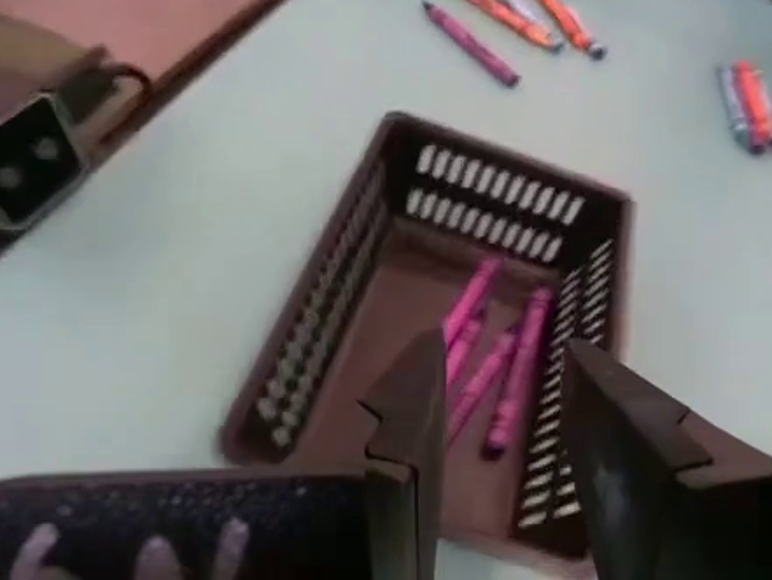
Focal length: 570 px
The grey-blue crayon at column 737, row 121 lies roughly 34.1cm from the fingertips.
In the gripper frame, the purple crayon at column 512, row 398's up/down displacement from the approach line is 7.5cm down.
Measured along the approach axis, the fingertips are short of the purple crayon at column 512, row 398 by 10.0cm.
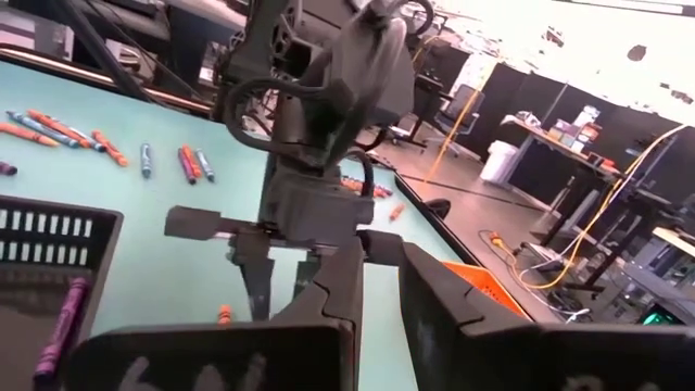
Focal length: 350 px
The purple crayon at column 45, row 373 lies roughly 22.4cm from the fingertips.
Measured along the approach axis, the fingertips are short of the black bin at column 59, row 237 by 13.2cm.
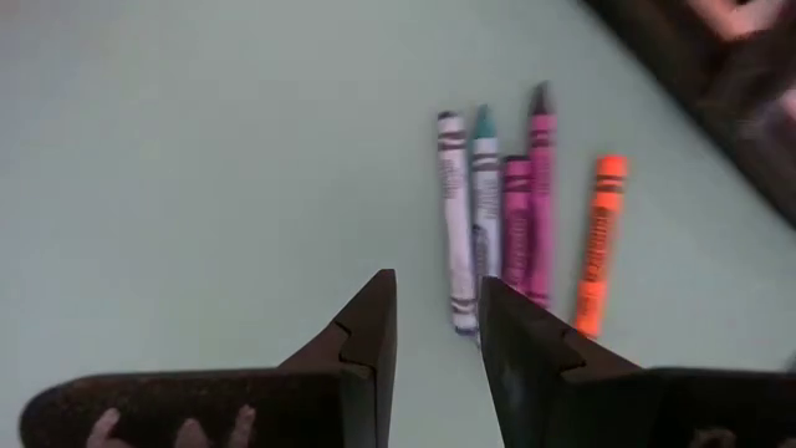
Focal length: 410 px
The purple crayon at column 542, row 116 lies roughly 7.8cm from the fingertips.
